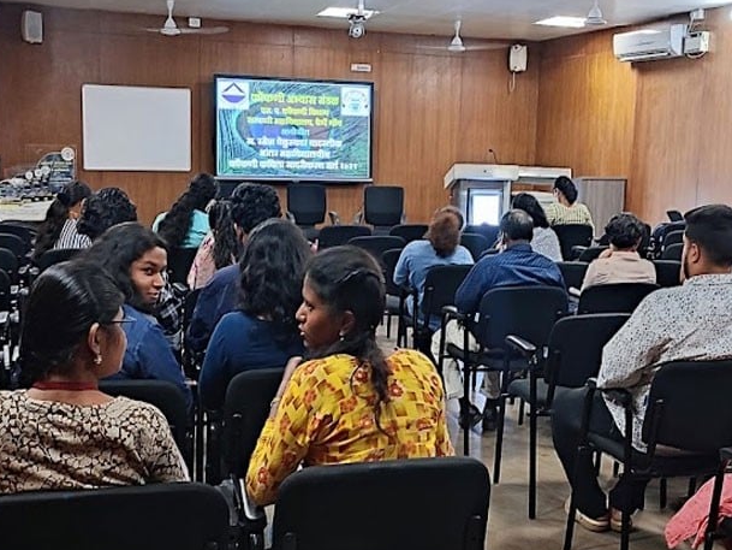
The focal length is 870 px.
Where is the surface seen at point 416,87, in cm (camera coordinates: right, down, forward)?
(72, -266, 1237)

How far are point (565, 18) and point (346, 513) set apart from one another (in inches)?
395

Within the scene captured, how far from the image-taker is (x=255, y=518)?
6.54 feet

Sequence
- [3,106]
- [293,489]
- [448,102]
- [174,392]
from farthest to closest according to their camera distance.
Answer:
[448,102]
[3,106]
[174,392]
[293,489]

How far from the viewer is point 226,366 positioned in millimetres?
2770

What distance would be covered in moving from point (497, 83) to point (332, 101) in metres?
2.64

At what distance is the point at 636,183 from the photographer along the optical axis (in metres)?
11.0

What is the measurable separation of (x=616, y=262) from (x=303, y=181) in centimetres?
750

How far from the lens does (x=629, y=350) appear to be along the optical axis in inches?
112

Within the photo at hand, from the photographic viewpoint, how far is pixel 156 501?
156 centimetres

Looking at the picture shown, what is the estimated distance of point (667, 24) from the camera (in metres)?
10.2

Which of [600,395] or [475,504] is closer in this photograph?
[475,504]

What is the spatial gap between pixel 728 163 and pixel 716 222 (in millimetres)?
7285

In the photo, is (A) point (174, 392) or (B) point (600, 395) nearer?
(A) point (174, 392)

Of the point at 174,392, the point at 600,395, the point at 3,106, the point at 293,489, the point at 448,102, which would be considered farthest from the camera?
the point at 448,102

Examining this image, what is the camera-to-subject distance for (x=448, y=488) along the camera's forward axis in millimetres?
1751

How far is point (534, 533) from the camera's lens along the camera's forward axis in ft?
11.0

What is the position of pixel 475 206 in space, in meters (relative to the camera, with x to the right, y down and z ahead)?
(1.40, -0.87, 11.13)

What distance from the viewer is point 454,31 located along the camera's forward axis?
12.0 m

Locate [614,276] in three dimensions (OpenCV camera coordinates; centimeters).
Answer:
(130, 1, 457)

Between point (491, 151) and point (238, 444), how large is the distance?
1091 centimetres

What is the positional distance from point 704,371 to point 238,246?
230 centimetres
